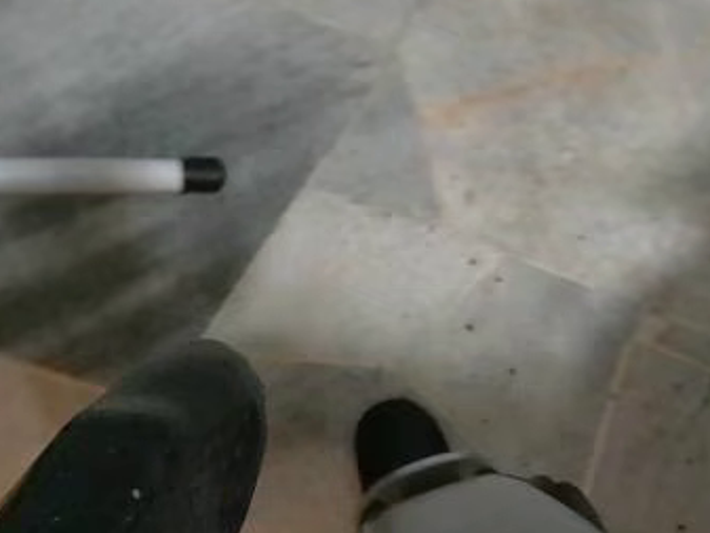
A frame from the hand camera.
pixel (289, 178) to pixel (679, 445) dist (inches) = 14
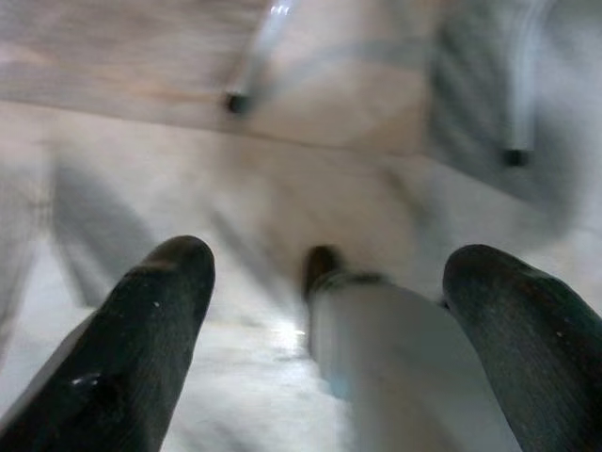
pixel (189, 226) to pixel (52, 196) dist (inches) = 9
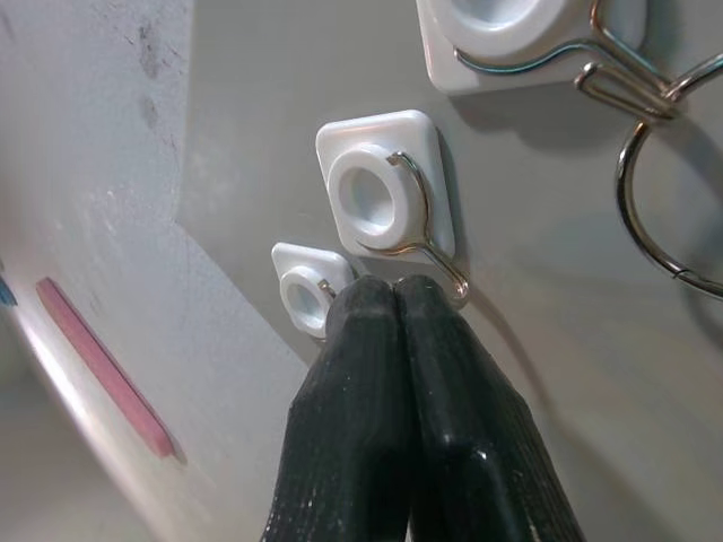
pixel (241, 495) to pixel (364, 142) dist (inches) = 16
